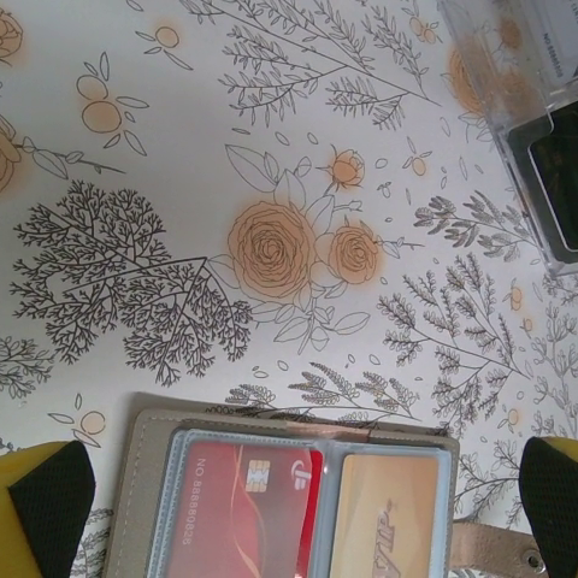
If the left half of the photo were blacked out, could you still see the orange-gold card near x=383, y=532?
Answer:
Yes
Sweeping your eyes across this photo in one direction, from which side, left or right, should you start so that the red card near x=247, y=494 is seen before the orange-gold card near x=383, y=532?
Answer:
Left
